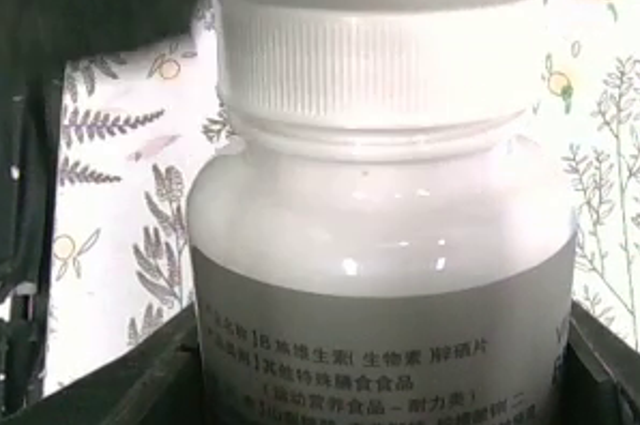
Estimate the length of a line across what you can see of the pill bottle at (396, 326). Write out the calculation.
Physical span ~ 4.5 cm
Edge pixels: (200, 326), (565, 326)
Span in pixels = 565 - 200 = 365 px
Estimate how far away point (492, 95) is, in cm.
9.0
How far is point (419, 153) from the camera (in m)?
0.090
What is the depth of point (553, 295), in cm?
10.1
